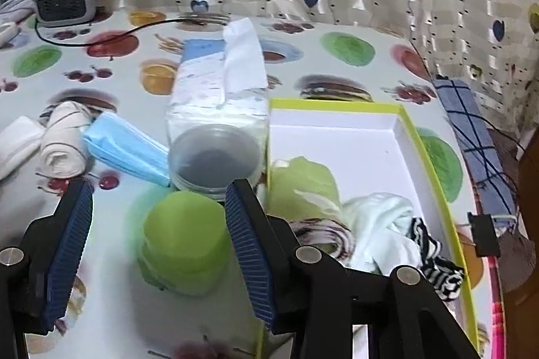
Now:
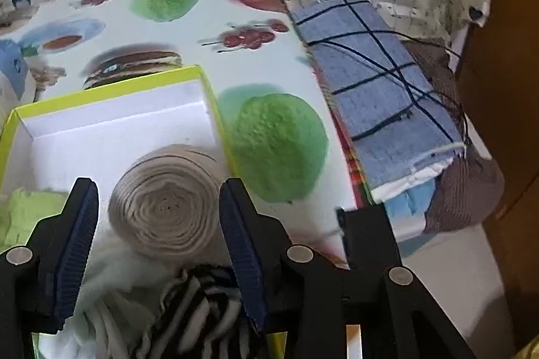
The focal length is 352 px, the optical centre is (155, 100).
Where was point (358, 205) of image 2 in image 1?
[477, 213]
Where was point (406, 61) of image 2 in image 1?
[488, 144]
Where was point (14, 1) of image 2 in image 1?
[193, 3]
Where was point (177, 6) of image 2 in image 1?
[358, 55]
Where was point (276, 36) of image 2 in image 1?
[430, 99]
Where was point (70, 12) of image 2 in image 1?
[265, 32]
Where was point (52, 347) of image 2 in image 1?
[359, 256]
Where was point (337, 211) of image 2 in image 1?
[467, 214]
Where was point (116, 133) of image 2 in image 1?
[338, 138]
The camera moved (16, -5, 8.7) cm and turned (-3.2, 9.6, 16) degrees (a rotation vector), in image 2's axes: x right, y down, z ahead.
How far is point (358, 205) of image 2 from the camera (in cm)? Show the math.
Match in image 1: (477, 213)
Lens distortion: too large to triangulate
Depth by eye ≈ 17.5 cm
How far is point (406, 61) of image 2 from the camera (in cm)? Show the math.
Match in image 1: (488, 144)
Lens distortion: too large to triangulate
Depth by eye ≈ 47.0 cm
